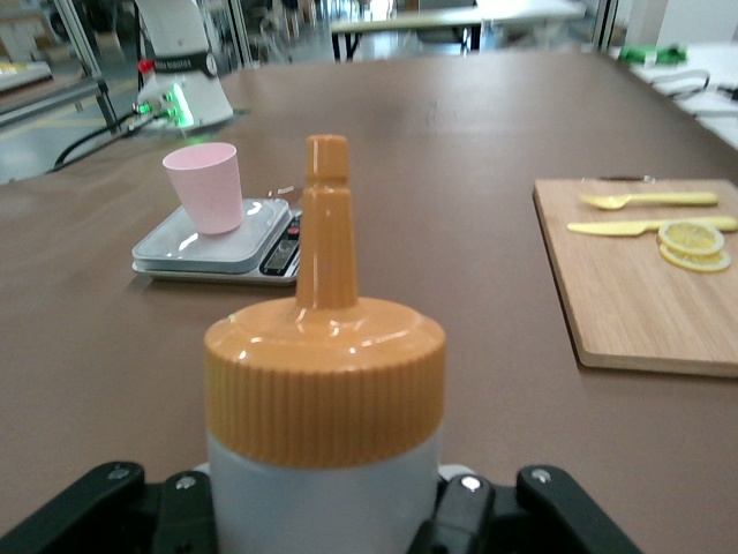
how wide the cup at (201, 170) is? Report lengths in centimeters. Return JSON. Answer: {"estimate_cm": 6.6}
